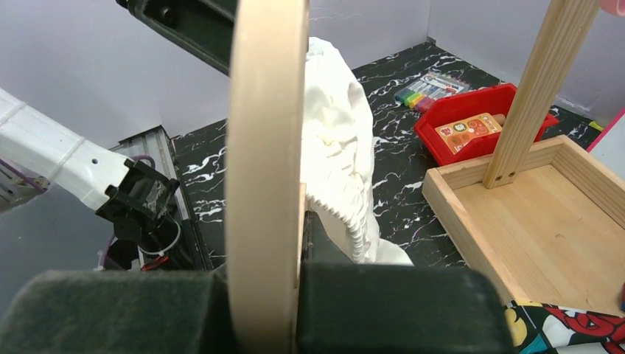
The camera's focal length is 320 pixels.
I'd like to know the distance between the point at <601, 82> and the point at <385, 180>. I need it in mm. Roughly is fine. 433 mm
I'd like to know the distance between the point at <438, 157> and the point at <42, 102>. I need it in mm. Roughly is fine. 719 mm
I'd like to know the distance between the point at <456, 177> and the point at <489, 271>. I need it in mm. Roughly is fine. 156 mm
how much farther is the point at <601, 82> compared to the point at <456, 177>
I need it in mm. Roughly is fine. 84 mm
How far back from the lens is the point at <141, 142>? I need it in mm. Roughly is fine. 700 mm
